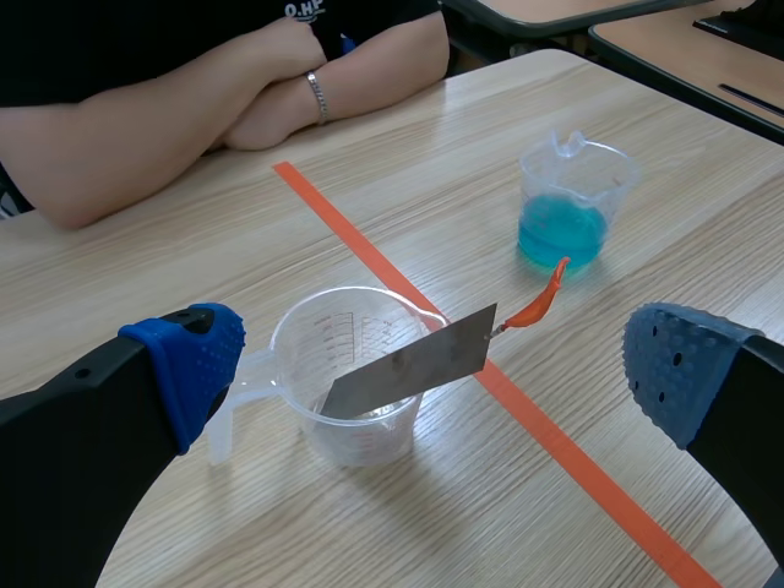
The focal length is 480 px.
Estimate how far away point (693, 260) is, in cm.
45.4
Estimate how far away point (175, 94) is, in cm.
47.6
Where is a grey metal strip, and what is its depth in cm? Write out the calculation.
Location: (417, 371)
Opposite edges: (403, 348), (423, 391)
Apparent span = √((423 − 403)² + (391 − 348)²) = 47 px
Actual span ≈ 2.3 cm
Distance from the camera = focal length × actual span ÷ apparent span = 480 × 2.3 ÷ 47 = 23.5 cm
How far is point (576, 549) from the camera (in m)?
0.283
